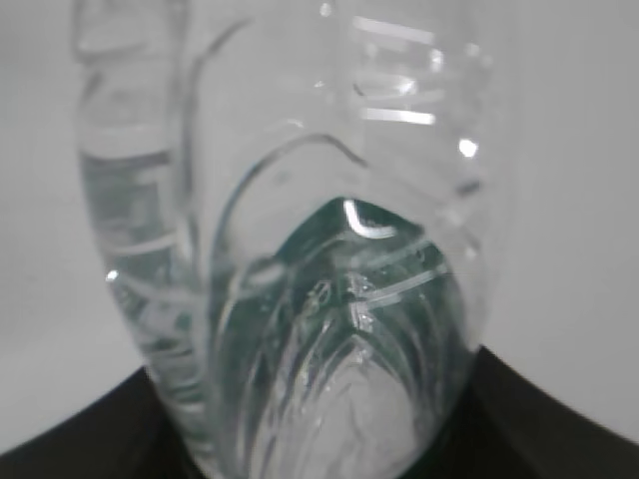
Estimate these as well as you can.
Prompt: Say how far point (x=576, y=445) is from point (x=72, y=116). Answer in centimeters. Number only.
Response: 30

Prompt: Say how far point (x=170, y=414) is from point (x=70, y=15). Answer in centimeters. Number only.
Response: 27

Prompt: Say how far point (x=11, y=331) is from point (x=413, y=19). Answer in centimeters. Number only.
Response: 31

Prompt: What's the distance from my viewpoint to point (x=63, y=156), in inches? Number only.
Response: 11

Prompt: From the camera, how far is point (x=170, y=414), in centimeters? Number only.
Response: 8

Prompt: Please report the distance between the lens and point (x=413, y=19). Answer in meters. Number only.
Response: 0.34

